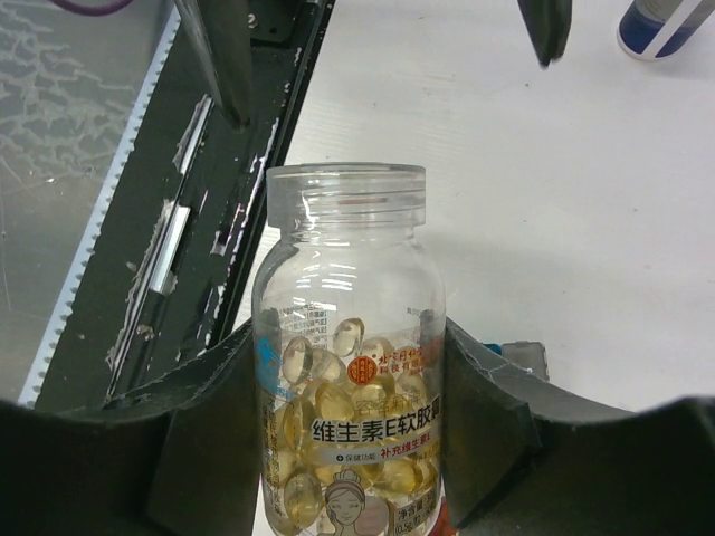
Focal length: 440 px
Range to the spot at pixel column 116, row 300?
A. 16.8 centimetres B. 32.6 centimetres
B
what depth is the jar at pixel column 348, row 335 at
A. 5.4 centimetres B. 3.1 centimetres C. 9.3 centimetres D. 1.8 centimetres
C
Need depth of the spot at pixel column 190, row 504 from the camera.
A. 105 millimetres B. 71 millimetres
B
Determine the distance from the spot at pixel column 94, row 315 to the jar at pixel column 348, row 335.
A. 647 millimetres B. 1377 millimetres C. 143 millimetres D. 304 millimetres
D
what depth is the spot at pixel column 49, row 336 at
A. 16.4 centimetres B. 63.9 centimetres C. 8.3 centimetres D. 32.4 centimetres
D
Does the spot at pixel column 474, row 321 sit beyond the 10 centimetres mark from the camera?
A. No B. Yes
B
